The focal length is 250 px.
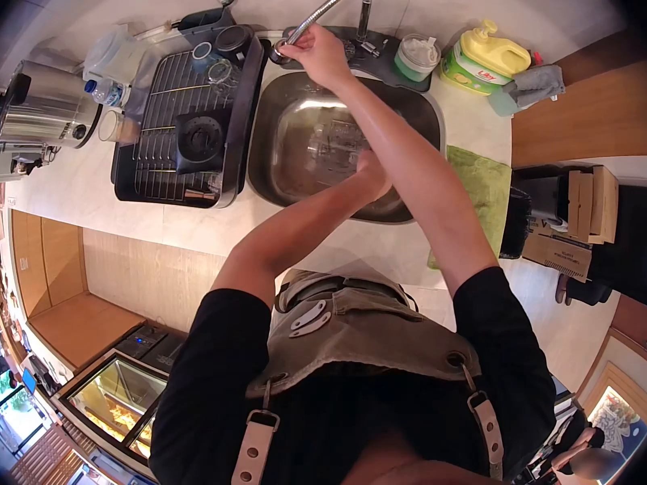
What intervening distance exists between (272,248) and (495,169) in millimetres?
576

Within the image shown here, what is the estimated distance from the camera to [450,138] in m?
0.506

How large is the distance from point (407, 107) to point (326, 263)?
1.696 ft

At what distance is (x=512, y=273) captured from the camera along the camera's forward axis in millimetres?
1445

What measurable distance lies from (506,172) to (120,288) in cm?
254.2

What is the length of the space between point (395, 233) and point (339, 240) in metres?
0.128

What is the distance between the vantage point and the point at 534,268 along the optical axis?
1466mm

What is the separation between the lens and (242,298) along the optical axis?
27.1 centimetres

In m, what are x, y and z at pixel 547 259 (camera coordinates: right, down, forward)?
(1.486, 0.109, 1.141)

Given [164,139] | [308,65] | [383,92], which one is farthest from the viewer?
[383,92]

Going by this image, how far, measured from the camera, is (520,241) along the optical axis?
102.3 cm

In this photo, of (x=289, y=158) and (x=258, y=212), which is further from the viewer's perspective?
(x=289, y=158)

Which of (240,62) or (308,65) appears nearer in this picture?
(308,65)

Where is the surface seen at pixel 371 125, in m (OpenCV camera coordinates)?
(0.067, -0.162, 0.312)

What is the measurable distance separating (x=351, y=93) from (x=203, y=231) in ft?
1.480

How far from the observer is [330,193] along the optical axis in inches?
15.06

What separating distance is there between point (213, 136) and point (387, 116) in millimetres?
334

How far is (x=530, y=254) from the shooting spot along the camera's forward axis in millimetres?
1299

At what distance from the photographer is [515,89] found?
1.156 ft

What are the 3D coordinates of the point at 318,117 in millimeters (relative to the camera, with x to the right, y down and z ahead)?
(-12, -399, 723)

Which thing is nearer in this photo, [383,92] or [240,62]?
[240,62]

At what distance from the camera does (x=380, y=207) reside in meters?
0.761

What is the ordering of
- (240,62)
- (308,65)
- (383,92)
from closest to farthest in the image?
(308,65) < (240,62) < (383,92)
